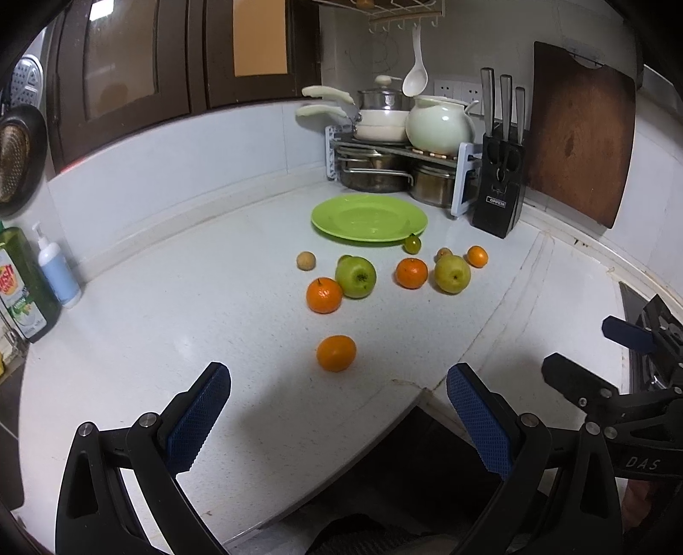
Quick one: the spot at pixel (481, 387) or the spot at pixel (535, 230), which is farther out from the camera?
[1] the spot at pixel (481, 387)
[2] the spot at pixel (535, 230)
[2] the spot at pixel (535, 230)
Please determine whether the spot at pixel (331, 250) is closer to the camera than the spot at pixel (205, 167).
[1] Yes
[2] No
[1] Yes
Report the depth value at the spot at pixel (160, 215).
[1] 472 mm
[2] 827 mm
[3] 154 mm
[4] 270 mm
[1] 472 mm
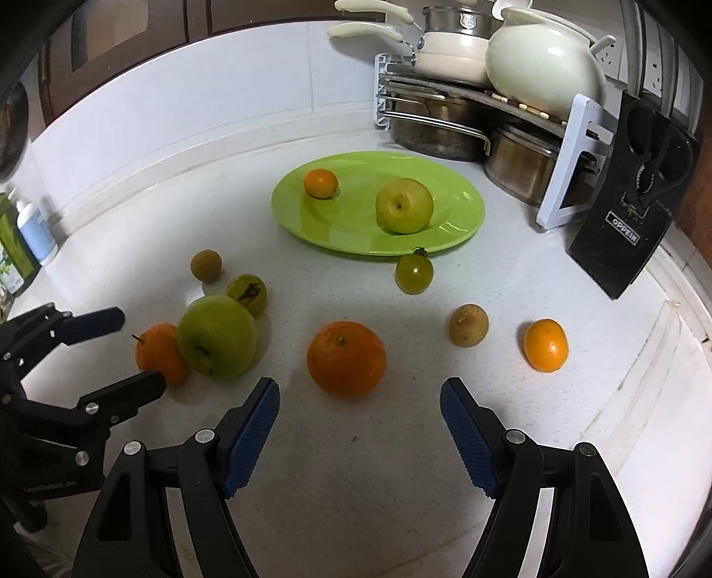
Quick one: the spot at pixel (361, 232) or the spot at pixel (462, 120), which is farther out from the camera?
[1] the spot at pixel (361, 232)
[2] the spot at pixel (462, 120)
[2] the spot at pixel (462, 120)
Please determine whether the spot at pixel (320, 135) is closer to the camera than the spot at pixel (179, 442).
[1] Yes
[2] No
[2] No
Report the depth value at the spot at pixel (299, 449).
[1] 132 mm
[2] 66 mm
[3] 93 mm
[1] 132 mm
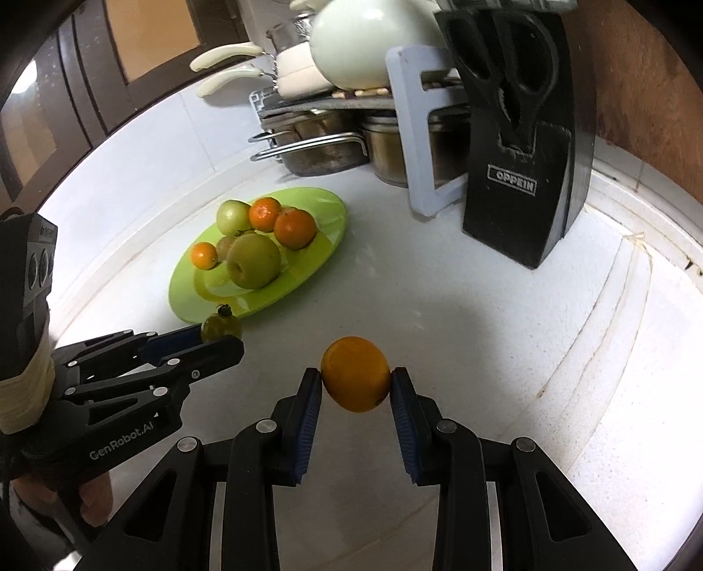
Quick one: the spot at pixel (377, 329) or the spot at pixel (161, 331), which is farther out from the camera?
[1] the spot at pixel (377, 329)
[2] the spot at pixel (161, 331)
[2] the spot at pixel (161, 331)
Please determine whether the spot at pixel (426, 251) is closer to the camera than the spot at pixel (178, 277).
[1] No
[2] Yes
[2] Yes
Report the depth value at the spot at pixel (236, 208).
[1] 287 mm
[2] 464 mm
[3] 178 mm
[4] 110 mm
[1] 287 mm
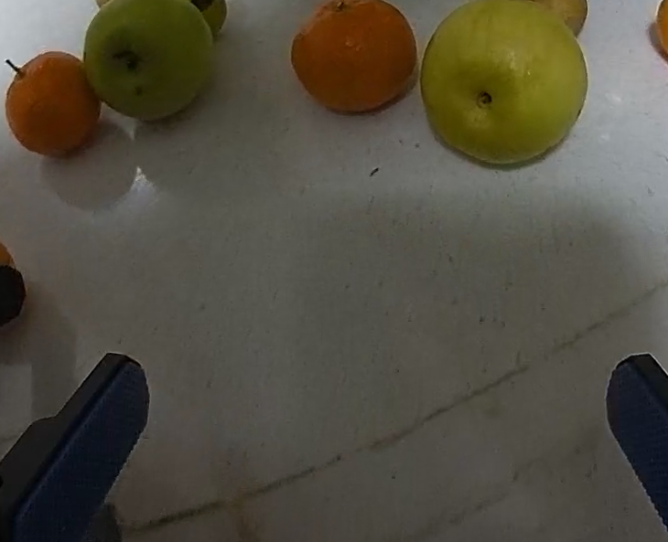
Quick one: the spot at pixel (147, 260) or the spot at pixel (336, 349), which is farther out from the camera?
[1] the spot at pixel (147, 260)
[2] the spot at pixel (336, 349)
[1] the spot at pixel (147, 260)
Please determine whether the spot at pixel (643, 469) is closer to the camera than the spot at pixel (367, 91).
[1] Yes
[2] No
[1] Yes
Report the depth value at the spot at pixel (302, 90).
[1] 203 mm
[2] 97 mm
[1] 203 mm
